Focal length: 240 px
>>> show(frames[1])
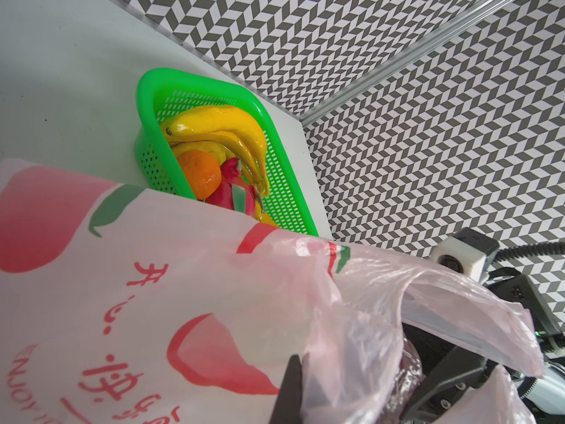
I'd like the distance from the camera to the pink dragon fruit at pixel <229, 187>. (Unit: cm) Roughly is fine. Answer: 34 centimeters
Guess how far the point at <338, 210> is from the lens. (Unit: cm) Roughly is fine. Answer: 86 centimeters
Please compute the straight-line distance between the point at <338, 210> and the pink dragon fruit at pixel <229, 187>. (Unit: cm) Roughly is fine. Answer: 59 centimeters
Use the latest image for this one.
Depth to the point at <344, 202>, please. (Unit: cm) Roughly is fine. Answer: 85 centimeters
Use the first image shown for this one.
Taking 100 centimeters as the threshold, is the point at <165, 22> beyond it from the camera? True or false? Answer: false
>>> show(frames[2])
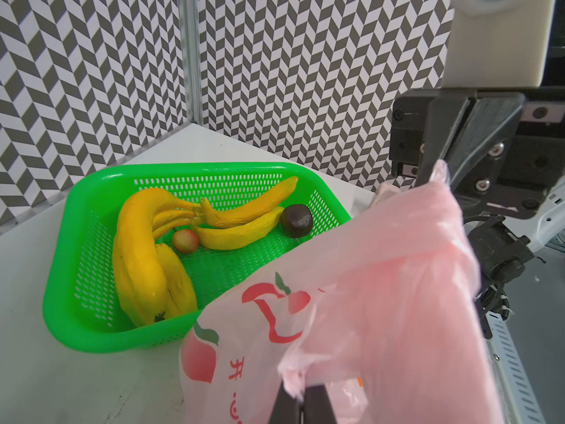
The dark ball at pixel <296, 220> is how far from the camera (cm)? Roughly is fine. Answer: 43 centimeters
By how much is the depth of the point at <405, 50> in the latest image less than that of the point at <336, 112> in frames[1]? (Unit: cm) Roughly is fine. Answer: 32 centimeters
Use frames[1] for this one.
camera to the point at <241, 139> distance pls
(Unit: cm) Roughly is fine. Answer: 40 centimeters
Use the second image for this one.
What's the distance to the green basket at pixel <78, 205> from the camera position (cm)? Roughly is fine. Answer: 30 centimeters
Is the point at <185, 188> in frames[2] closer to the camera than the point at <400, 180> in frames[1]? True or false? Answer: true
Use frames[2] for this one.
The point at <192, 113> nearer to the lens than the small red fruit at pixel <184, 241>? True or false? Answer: false
